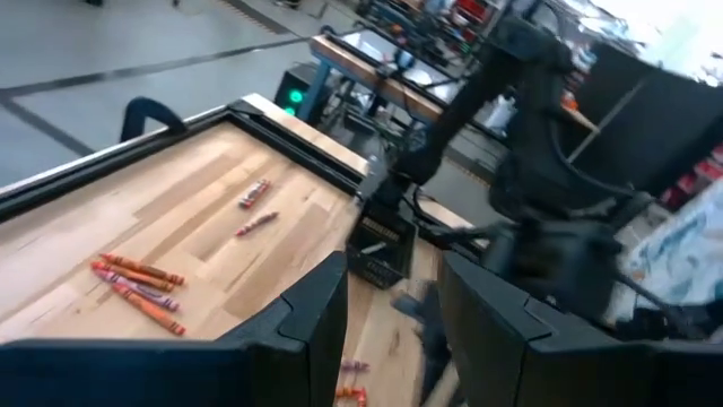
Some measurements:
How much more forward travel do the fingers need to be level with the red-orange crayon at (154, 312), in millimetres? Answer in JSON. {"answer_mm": 225}
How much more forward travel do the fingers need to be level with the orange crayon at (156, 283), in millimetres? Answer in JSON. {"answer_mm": 259}
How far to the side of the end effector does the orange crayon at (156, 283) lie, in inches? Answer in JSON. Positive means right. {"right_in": -9.7}
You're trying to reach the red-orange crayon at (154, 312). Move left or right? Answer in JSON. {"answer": "left"}
